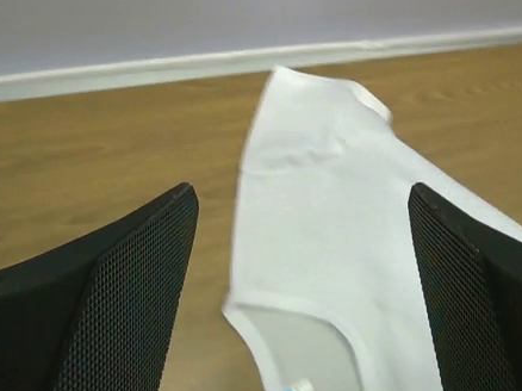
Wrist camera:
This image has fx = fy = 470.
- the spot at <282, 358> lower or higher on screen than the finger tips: lower
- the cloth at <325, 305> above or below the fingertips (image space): below
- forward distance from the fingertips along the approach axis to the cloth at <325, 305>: 6.8 cm
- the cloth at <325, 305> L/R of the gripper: right
